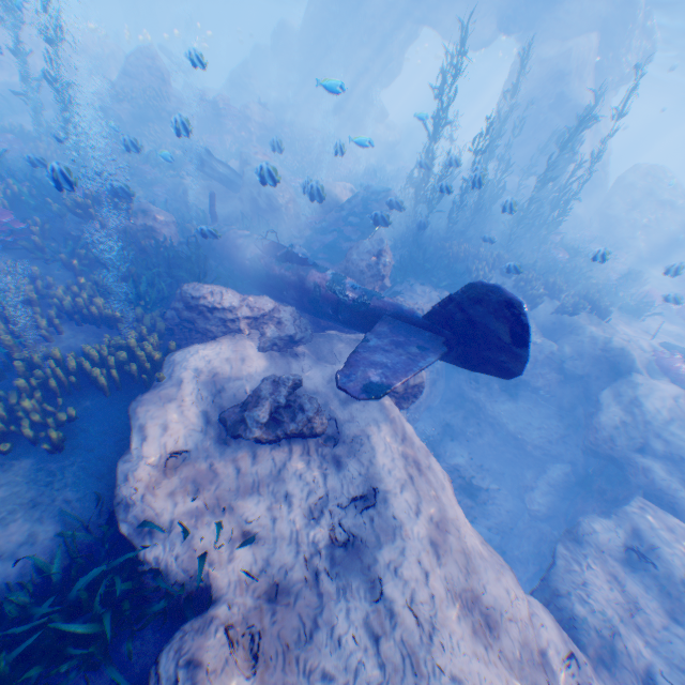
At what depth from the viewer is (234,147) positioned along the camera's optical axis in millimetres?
20625

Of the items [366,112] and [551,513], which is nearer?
[551,513]

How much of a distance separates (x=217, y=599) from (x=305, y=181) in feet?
34.7

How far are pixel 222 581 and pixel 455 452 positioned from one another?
39.5ft

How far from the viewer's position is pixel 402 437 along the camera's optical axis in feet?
21.0

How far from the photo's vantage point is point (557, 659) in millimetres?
5043

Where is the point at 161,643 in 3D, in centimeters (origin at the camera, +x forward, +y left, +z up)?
(403, 213, -354)

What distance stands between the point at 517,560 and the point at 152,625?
13019 mm

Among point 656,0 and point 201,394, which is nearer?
point 201,394

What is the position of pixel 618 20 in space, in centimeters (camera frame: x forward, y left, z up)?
(1991, -1602, 1869)

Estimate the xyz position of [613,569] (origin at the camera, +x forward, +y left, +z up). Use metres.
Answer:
(7.33, -5.81, -4.87)

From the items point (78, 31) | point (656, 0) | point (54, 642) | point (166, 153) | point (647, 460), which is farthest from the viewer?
point (78, 31)

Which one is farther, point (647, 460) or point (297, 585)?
point (647, 460)

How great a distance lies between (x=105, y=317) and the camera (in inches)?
307

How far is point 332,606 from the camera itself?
171 inches

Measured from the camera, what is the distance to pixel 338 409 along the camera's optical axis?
6.78m

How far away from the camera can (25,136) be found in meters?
15.0

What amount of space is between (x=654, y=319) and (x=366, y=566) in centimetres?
1947

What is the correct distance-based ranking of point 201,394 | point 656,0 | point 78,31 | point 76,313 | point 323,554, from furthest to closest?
point 78,31 > point 656,0 > point 76,313 > point 201,394 > point 323,554

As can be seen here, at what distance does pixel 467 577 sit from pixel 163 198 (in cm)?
1824

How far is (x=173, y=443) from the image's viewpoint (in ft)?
17.6

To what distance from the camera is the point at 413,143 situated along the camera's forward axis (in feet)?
133

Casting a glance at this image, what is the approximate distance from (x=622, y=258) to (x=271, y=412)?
22472 mm
